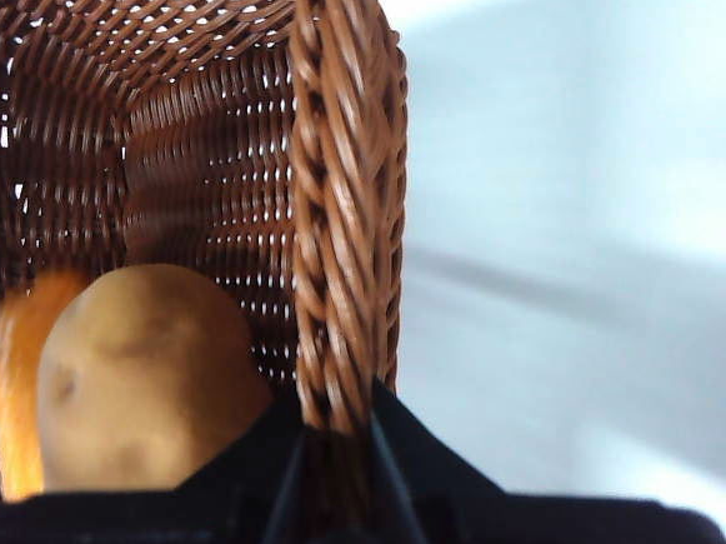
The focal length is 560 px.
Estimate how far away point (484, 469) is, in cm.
24.4
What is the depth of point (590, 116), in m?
0.24
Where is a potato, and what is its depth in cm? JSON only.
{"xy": [145, 377], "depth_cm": 15.0}
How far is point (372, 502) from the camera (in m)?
0.10
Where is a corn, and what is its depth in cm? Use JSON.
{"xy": [25, 367], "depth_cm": 18.3}
